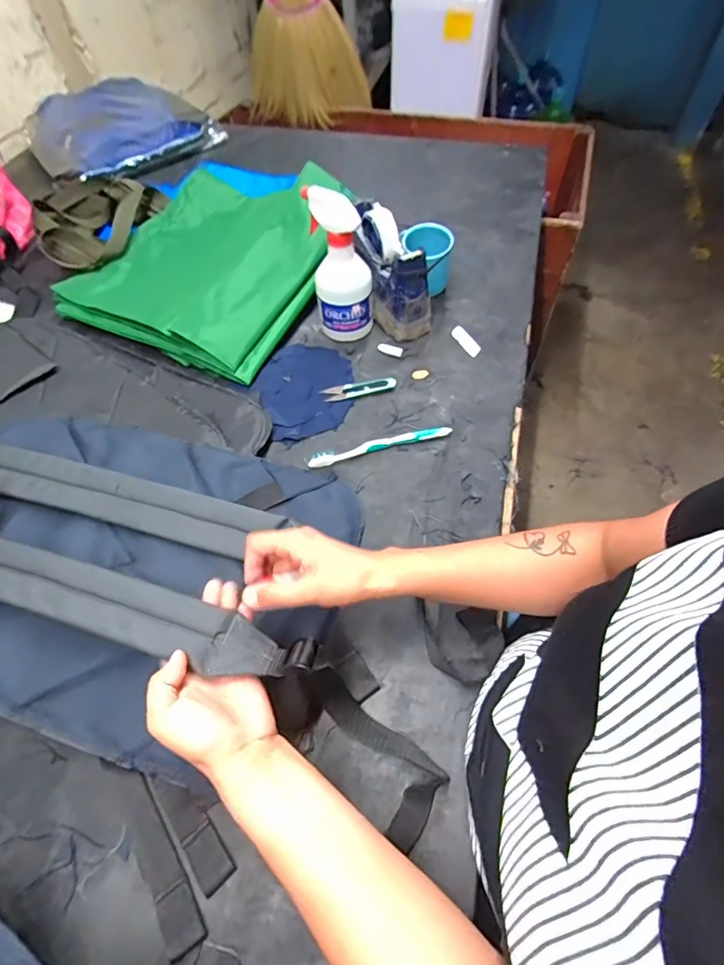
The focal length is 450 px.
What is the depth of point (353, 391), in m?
0.609
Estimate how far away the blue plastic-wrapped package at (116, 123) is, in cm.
104.2
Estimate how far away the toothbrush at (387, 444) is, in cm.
55.9
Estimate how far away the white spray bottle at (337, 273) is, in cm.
61.3
